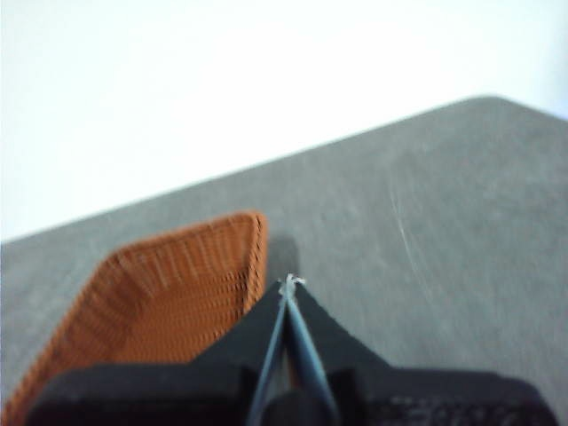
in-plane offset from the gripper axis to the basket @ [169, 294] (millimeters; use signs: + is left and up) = (+138, -181)
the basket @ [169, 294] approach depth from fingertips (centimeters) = 28
